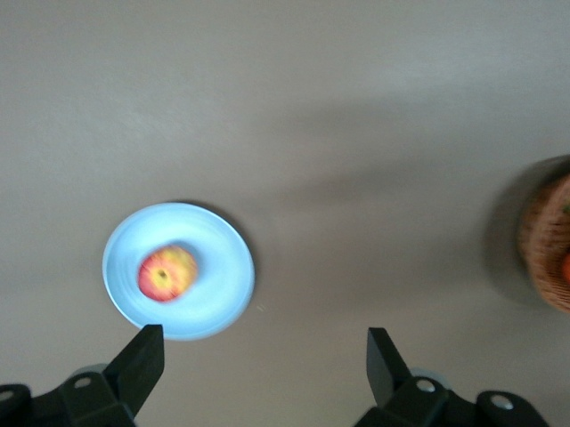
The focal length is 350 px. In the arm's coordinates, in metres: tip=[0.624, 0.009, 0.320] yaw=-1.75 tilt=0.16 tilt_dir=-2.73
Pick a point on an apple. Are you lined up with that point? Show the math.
Apple: at (166, 271)
Spot straight below the gripper: (259, 210)
Offset right in the picture ≈ -0.117 m
Offset up in the picture ≈ -0.061 m
Picture right, in the arm's axes = (cos(yaw), sin(yaw)) = (cos(-1.75), sin(-1.75)) = (-0.178, -0.984)
Picture up, in the arm's axes = (-sin(yaw), cos(yaw)) = (0.984, -0.178)
Move = offset right · picture right + offset up · picture up = -0.117 · (-0.178, -0.984) + (-0.061) · (0.984, -0.178) = (-0.039, 0.126) m
New position = tip + move = (0.624, 0.009) + (-0.039, 0.126) = (0.585, 0.135) m
Distance to move = √((-0.039)² + 0.126²) = 0.132 m
Lined up (within 0.02 m)? 0.132 ≥ 0.02, so no
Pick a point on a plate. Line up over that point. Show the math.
Plate: at (217, 266)
Spot straight below the gripper: (259, 210)
Offset right in the picture ≈ -0.061 m
Offset up in the picture ≈ -0.078 m
Picture right, in the arm's axes = (cos(yaw), sin(yaw)) = (cos(-1.75), sin(-1.75)) = (-0.178, -0.984)
Picture up, in the arm's axes = (-sin(yaw), cos(yaw)) = (0.984, -0.178)
Move = offset right · picture right + offset up · picture up = -0.061 · (-0.178, -0.984) + (-0.078) · (0.984, -0.178) = (-0.066, 0.074) m
New position = tip + move = (0.624, 0.009) + (-0.066, 0.074) = (0.558, 0.083) m
Distance to move = √((-0.066)² + 0.074²) = 0.099 m
Lined up to begin with (within 0.02 m)? 0.099 ≥ 0.02, so no
